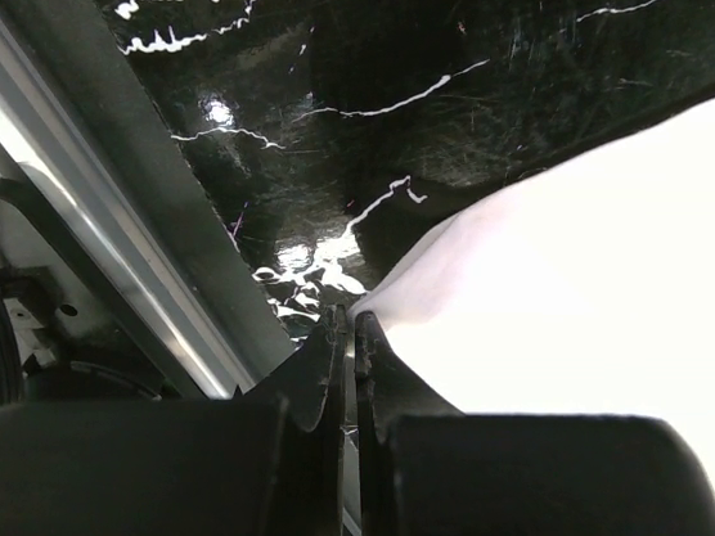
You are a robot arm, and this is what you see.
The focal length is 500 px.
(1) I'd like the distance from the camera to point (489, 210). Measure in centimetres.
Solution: Close to 15.2 centimetres.
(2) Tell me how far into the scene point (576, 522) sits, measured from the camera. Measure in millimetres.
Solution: Somewhere near 30 millimetres.
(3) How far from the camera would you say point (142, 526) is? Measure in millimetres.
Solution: About 31 millimetres.
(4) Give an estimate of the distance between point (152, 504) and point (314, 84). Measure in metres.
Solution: Roughly 0.120 metres.
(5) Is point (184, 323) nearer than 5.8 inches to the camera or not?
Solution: nope
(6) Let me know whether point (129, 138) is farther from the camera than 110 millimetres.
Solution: yep
